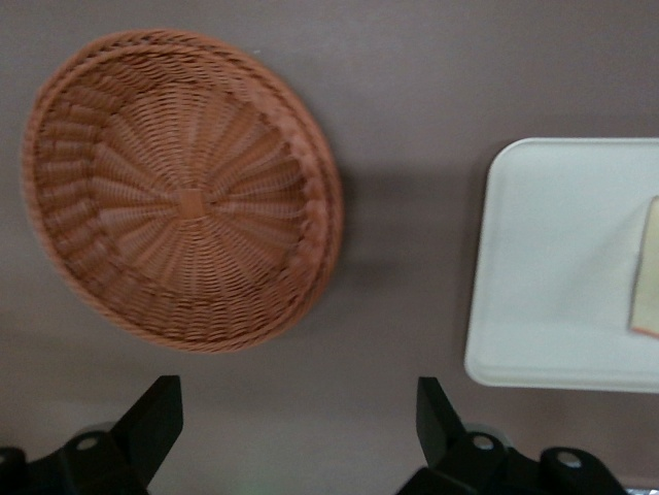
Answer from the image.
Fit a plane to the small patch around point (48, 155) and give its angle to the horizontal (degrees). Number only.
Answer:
59
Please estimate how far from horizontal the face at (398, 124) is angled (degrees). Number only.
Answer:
0
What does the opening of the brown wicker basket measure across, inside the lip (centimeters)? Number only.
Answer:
27.4
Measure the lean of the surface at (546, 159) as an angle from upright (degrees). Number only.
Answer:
90
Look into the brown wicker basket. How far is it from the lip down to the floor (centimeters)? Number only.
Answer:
4.5
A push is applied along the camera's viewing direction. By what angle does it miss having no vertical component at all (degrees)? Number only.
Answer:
69
